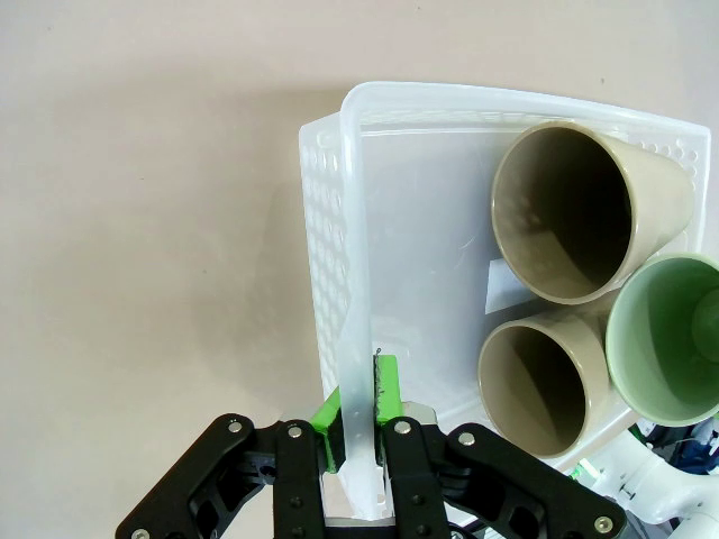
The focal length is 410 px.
### What's the extra depth of the spot at (205, 87) beyond the spot at (218, 428) in centimeters? A rough figure will do. Leave out the unit.
6

### From the camera's point of view, is the spot at (191, 202) more than 10cm away? True or false?
True

### Between the spot at (218, 428) and the spot at (46, 349), what's the distance in centimeters? A rough figure will do. Leave out the unit.
14

### What's the camera's distance to the spot at (46, 349) in centimeters? A rough figure will do. Leave out the unit.
17

### Looking at this photo, what's the depth of the spot at (580, 254) in centimeters? A rough figure will do. Leave out the unit.
22

### farther from camera: the spot at (626, 102) or the spot at (608, 450)?
spot at (608, 450)

### What distance separates the spot at (580, 254) from the spot at (608, 450) in centimeters? A rough figure will do. Leave out the unit.
60

